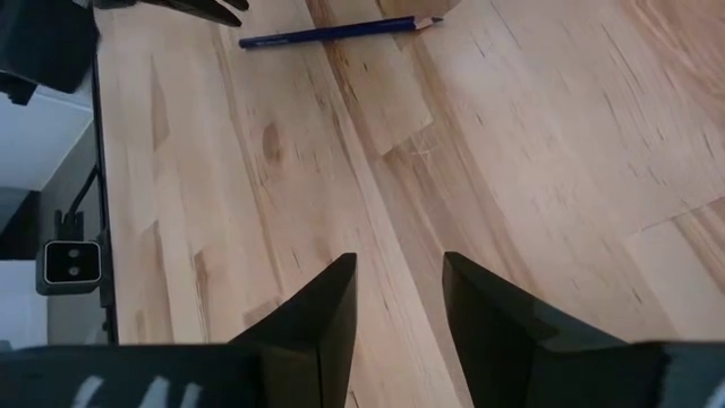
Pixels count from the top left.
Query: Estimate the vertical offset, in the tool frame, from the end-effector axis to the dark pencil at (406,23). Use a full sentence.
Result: The up/down move of the end effector in its own frame that lines it up with the dark pencil at (406,23) is 79mm up.
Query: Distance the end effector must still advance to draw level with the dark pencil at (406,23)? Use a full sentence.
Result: The forward distance from the fingertips along the gripper's axis to the dark pencil at (406,23) is 134mm.
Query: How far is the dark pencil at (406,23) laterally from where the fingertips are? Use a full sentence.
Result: In the left-right direction, the dark pencil at (406,23) is displaced from the claw by 10mm to the right.
